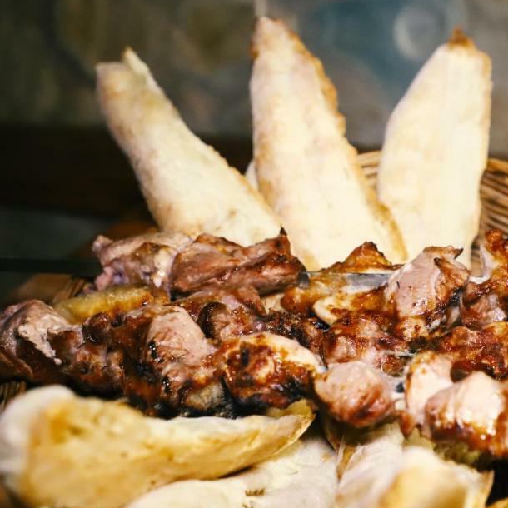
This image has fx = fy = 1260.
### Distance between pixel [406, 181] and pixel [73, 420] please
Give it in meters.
Best guess: 0.428 meters.

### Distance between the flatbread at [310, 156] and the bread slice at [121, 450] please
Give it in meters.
Best guess: 0.392 meters.

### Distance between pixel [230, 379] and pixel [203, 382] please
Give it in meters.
Best guess: 0.016 meters.

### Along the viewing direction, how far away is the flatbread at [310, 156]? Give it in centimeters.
The depth is 95.7 centimeters.

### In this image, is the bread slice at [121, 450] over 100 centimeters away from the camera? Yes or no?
no

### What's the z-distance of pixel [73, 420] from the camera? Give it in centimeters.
Approximately 59.8 centimeters.

